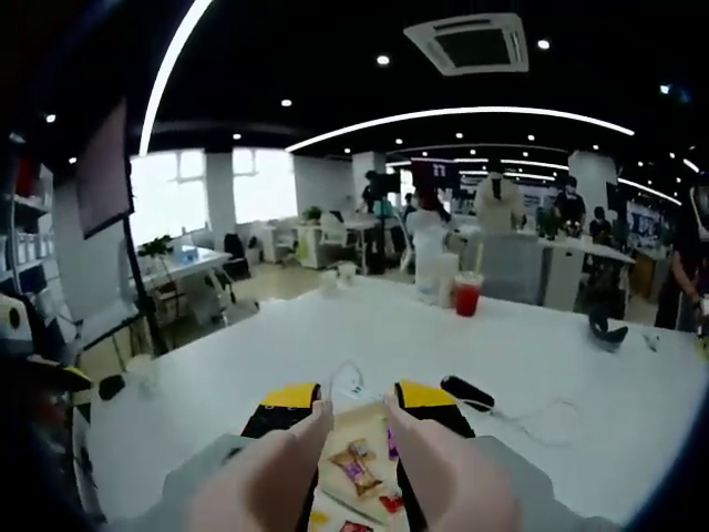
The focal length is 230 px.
The distance from the camera to the shared tray at 332,468 is 244 mm.
Of point 214,208 and point 409,409, the one nearer the lens is point 409,409.
From the camera's viewpoint, the farther of point 517,307 and point 348,187 is point 348,187.
Of the pair point 341,218 and point 458,355, the one farther out is point 341,218.
The distance between the lens and point 397,310 is 744 mm.
